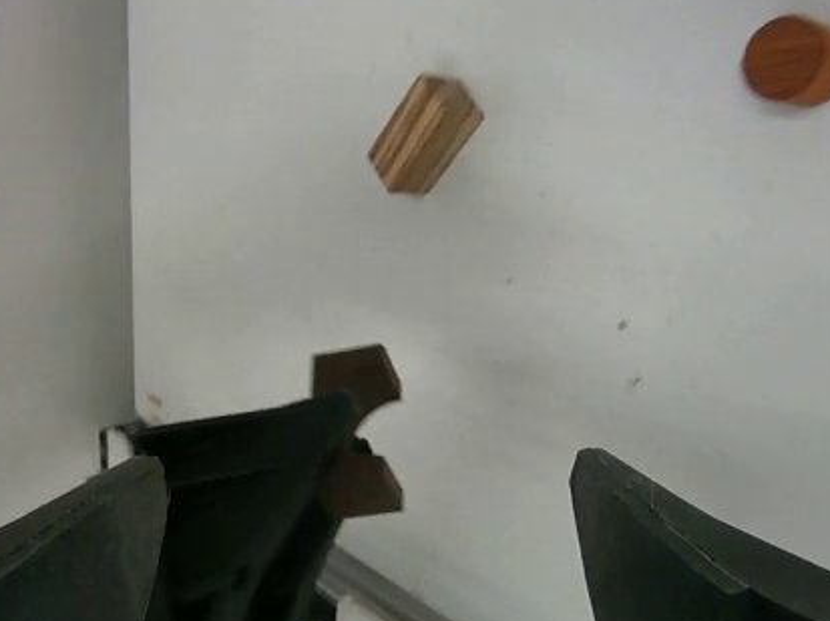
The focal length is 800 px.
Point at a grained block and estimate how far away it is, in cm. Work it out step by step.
Location: (439, 117)
Opposite edges: (386, 183), (461, 84)
Apparent size = √((461 − 386)² + (183 − 84)²) = 124 px
Physical size ≈ 6.4 cm
Depth = focal length × physical size / apparent size = 800 × 6.4 / 124 = 41.3 cm
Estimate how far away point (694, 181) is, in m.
0.335
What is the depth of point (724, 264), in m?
0.331
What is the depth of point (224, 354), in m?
0.651
